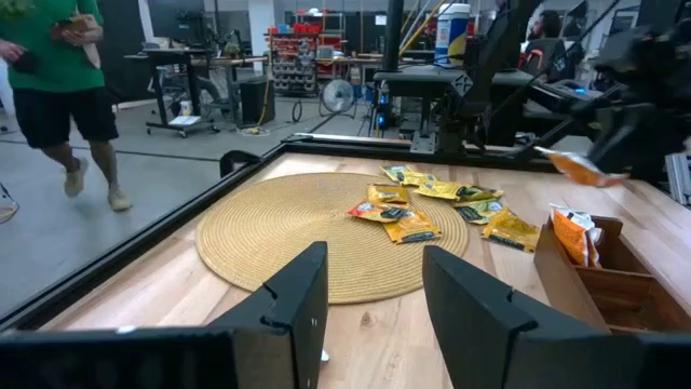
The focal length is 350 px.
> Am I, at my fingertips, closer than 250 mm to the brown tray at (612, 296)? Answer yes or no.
No
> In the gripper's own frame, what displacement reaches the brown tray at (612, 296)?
Right by 229 mm, down by 136 mm, forward by 169 mm
